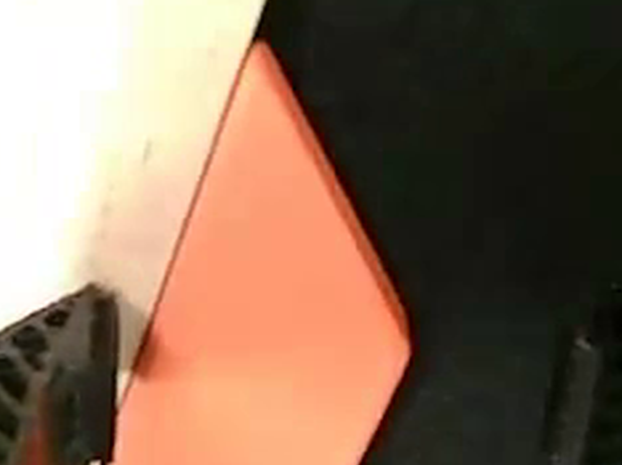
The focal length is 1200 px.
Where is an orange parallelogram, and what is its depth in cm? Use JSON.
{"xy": [261, 338], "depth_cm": 12.4}
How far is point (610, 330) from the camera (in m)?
0.11
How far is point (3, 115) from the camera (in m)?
0.12
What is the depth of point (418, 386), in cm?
12.7
